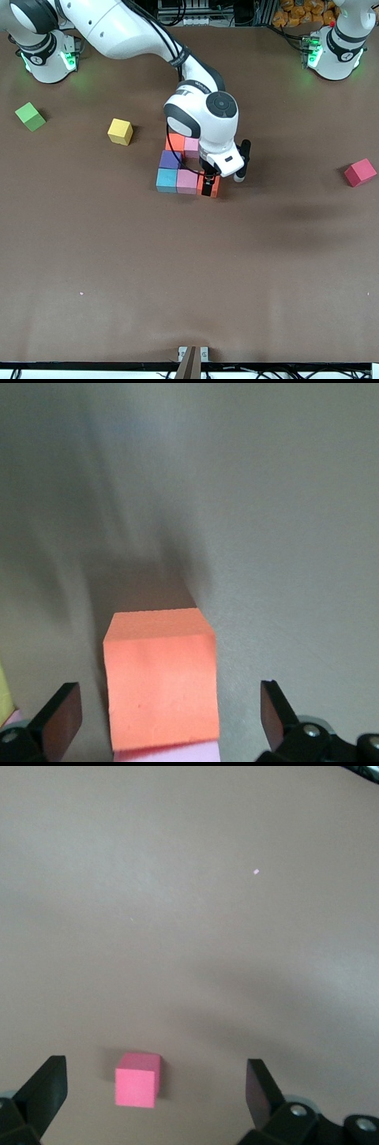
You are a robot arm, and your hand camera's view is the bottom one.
- fingertip-to-pink block near (136,1078) distance: 321 millimetres
